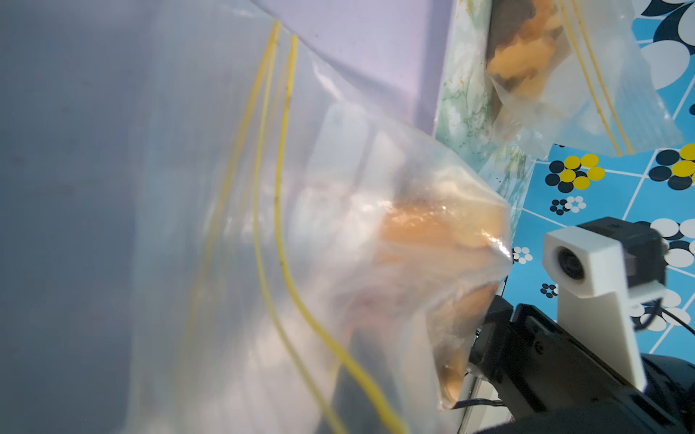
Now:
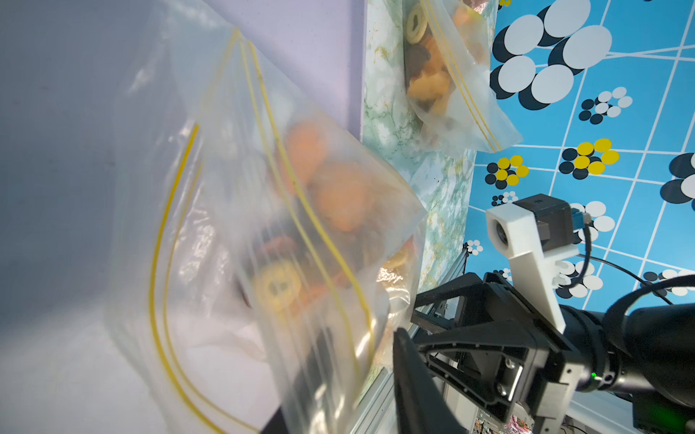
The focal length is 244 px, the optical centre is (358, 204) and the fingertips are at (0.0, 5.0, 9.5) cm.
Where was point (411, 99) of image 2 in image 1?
[492, 75]
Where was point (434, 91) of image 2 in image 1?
[527, 65]
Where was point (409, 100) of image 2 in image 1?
[490, 77]
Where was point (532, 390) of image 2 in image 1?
out of view
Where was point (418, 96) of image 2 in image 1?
[502, 71]
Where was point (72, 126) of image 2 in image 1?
out of view
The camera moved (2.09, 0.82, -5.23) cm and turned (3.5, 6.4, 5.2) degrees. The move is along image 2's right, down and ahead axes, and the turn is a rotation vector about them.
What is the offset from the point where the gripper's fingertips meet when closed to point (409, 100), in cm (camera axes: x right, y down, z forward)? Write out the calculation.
Same point in image 1: (490, 77)
Lens distortion: small
Without the rotation = (490, 77) rotated by (-3.5, -6.4, -5.2) degrees = (443, 92)
Parallax in x = 443 - 409 = 34 px
Pixels from centre = 443 - 358 = 85 px
Depth = (focal length * move right - pixels from centre * move ahead) / parallax = (244 * 2.09 - 85 * (-5.23)) / 34 = (509.96 - (-444.55)) / 34 = 954.51 / 34 = 28.1 cm
Right of the camera ~ 5.9 cm
Down from the camera ~ -11.2 cm
From the fingertips = (right, down, depth) - fingertips = (5.9, -11.2, 28.1) - (0.0, 5.0, 9.5) = (5.9, -16.2, 18.6) cm
Between the fingers? no
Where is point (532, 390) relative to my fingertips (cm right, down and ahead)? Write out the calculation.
Same point in image 1: out of view, so can't triangulate
Depth ~ 16.7 cm
Right of the camera ~ 11.9 cm
Down from the camera ~ 12.1 cm
From the fingertips = (right, down, depth) - fingertips = (11.9, 12.1, 16.7) - (0.0, 5.0, 9.5) = (11.9, 7.1, 7.2) cm
Between the fingers? no
